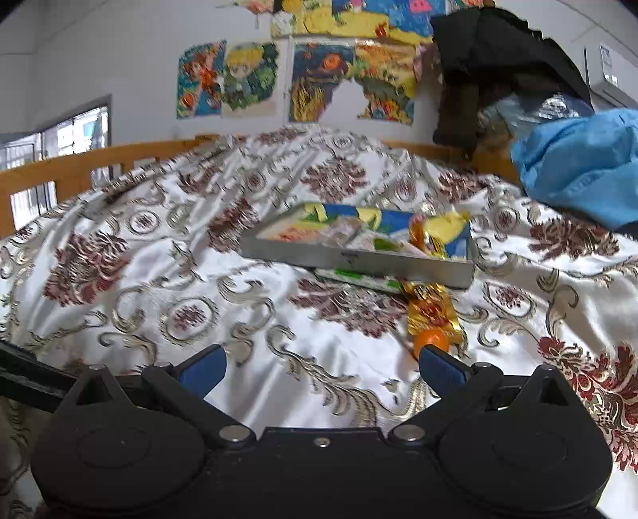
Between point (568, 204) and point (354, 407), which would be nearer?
point (354, 407)

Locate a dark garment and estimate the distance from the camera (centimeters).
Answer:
(490,71), 61.8 centimeters

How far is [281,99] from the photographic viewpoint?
3.667 feet

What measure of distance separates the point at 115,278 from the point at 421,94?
1.261 metres

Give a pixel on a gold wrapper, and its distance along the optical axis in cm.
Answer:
(432, 310), 31.0 cm

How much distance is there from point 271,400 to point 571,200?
1.835ft

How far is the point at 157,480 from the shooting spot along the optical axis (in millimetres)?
37

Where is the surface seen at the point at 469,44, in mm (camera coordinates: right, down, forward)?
(420, -661, 585)

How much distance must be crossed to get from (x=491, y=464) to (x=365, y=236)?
475 mm

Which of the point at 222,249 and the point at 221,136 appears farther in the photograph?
the point at 221,136

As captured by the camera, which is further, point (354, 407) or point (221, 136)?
point (221, 136)

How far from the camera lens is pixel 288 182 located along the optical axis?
708 mm

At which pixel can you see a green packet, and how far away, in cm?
[359, 280], 38.9 cm

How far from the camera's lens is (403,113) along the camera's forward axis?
3.589ft

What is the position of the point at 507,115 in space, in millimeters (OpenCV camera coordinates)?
(558, -485, 680)

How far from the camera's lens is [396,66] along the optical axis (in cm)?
100.4

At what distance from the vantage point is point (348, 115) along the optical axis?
1126 millimetres

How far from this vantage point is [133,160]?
73.7 cm

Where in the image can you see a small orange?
[430,341]

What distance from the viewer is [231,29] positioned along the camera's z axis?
0.973 m

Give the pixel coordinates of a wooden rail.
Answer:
(79, 163)

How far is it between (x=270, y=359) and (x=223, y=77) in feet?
4.412
